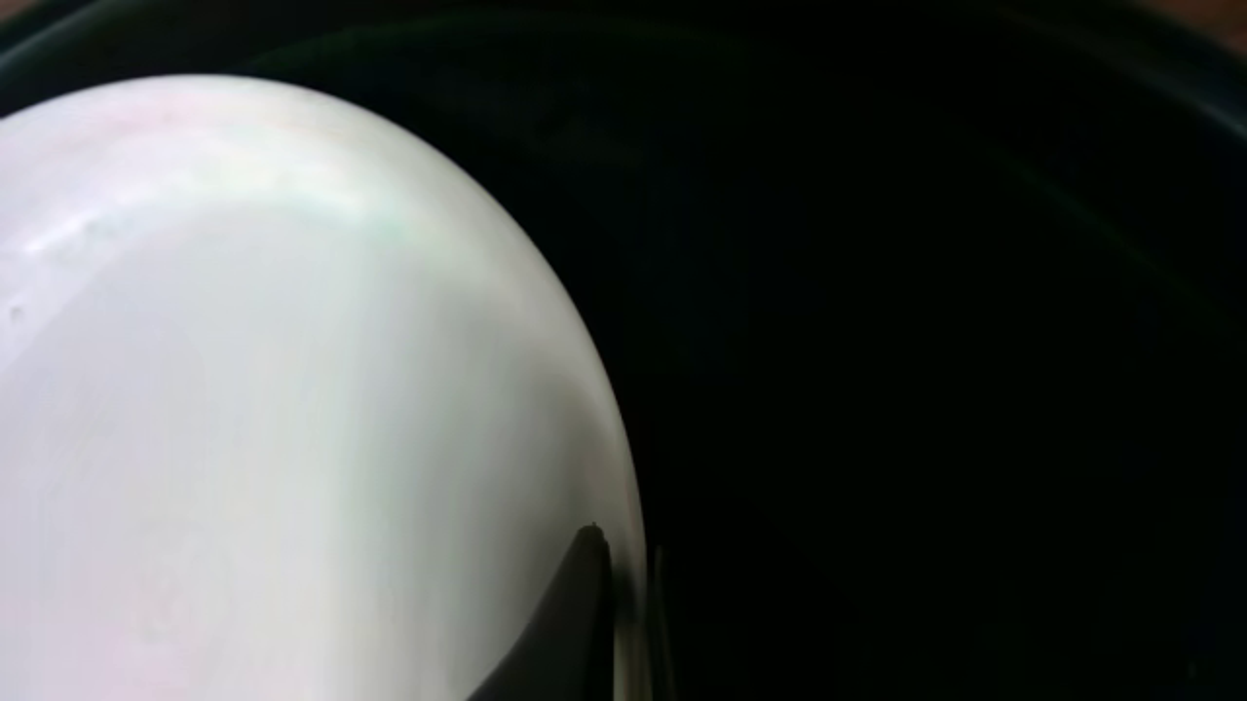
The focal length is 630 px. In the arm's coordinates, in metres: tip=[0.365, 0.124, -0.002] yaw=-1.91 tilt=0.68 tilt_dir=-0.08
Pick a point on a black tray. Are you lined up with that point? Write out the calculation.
Black tray: pixel (936, 390)
Where the gripper would land if lowered straight down: (621, 577)
Gap right in the image ≈ 0.049 m
Gap up in the image ≈ 0.029 m
Image right, in the arm's axes = (cos(yaw), sin(yaw)) = (cos(-1.91), sin(-1.91)) = (-0.333, -0.943)
Image up, in the arm's axes = (-sin(yaw), cos(yaw)) = (0.943, -0.333)
Move = gap right · image right + gap up · image up = 0.049 · (-0.333, -0.943) + 0.029 · (0.943, -0.333) = (0.011, -0.056) m
Goal = tip + move = (0.365, 0.124) + (0.011, -0.056) = (0.376, 0.068) m
Length of the move = √(0.011² + (-0.056)²) = 0.057 m
Lined up (within 0.02 m)? 0.057 ≥ 0.02, so no
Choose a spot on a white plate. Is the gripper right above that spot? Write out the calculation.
White plate: pixel (293, 390)
Where the gripper would land if lowered straight down: (621, 577)
Gap right in the image ≈ -0.063 m
Gap up in the image ≈ 0.031 m
Image right, in the arm's axes = (cos(yaw), sin(yaw)) = (cos(-1.91), sin(-1.91)) = (-0.333, -0.943)
Image up, in the arm's axes = (-sin(yaw), cos(yaw)) = (0.943, -0.333)
Move = gap right · image right + gap up · image up = -0.063 · (-0.333, -0.943) + 0.031 · (0.943, -0.333) = (0.050, 0.049) m
Goal = tip + move = (0.365, 0.124) + (0.050, 0.049) = (0.415, 0.173) m
Length of the move = √(0.050² + 0.049²) = 0.070 m
Lined up (within 0.02 m)? 0.070 ≥ 0.02, so no
